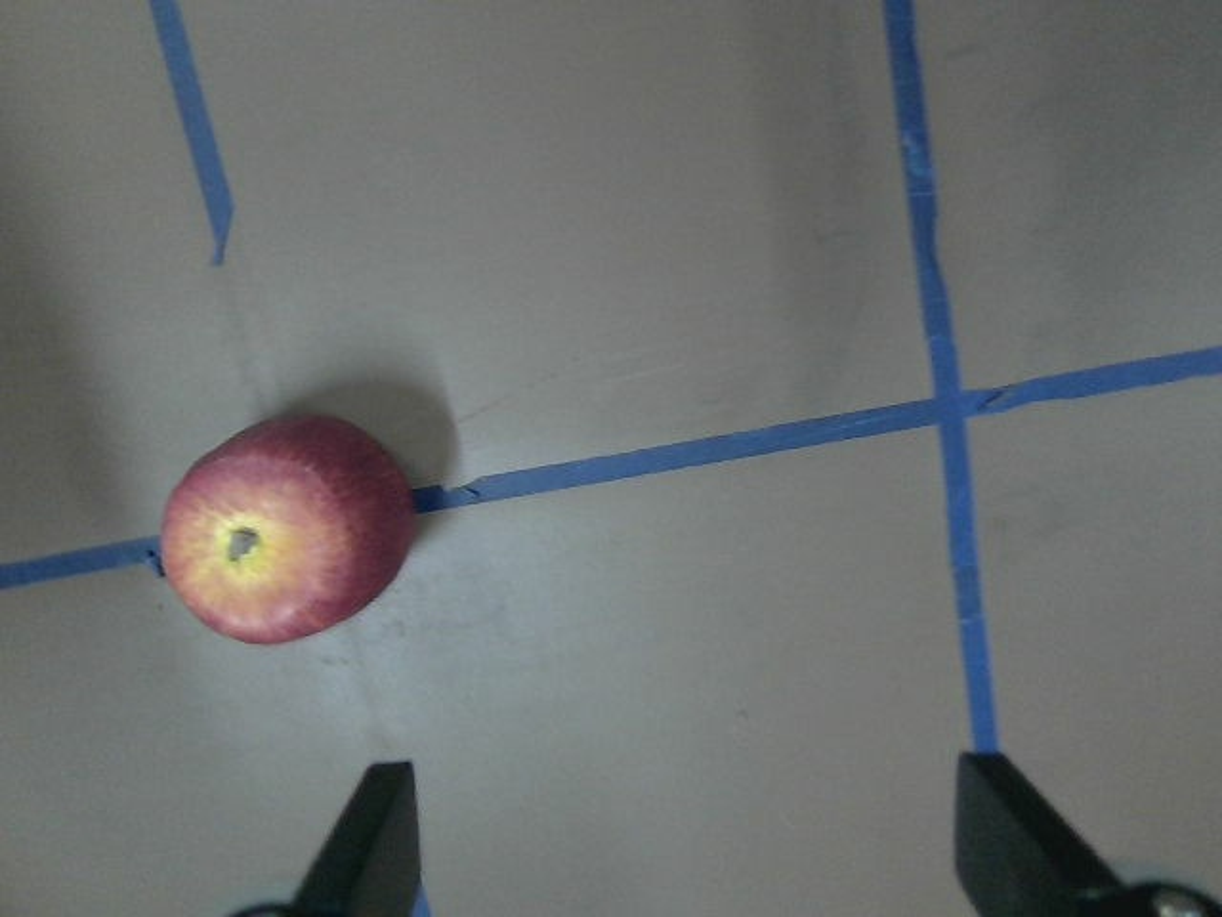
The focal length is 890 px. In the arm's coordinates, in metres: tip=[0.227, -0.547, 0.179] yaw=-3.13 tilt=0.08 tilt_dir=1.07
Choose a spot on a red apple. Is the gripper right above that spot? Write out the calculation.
Red apple: pixel (291, 524)
Going straight down, the gripper lands at: (666, 523)
Offset right in the image ~ -0.121 m
Offset up in the image ~ 0.016 m
Image right, in the arm's axes = (cos(yaw), sin(yaw)) = (cos(-3.13), sin(-3.13)) = (-1.000, -0.012)
Image up, in the arm's axes = (-sin(yaw), cos(yaw)) = (0.012, -1.000)
Move = offset right * image right + offset up * image up = -0.121 * (-1.000, -0.012) + 0.016 * (0.012, -1.000) = (0.121, -0.015) m
New position = tip + move = (0.227, -0.547) + (0.121, -0.015) = (0.348, -0.562) m
Distance to move = sqrt(0.121**2 + (-0.015)**2) = 0.122 m
Lined up (within 0.02 m)? 0.122 >= 0.02, so no
